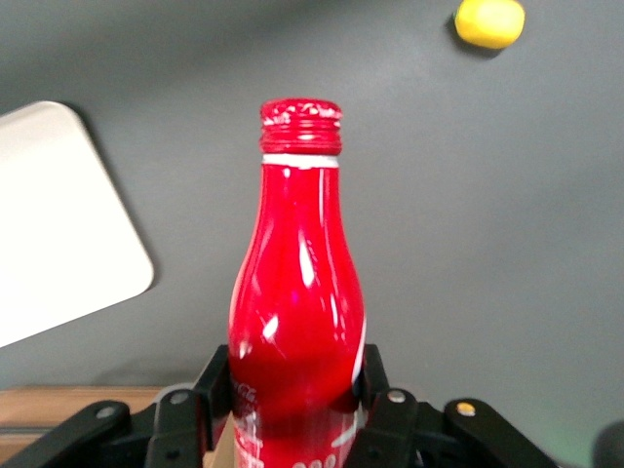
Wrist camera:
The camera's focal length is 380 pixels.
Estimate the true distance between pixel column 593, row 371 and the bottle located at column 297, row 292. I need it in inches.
26.0 in
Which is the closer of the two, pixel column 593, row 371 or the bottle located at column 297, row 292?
the bottle located at column 297, row 292
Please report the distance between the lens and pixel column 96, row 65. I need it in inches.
18.3 in
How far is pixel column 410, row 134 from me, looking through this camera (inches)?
19.6 in
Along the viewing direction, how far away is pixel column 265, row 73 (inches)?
18.7 in
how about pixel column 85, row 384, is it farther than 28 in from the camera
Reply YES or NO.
NO
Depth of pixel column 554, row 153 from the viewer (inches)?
20.0 in
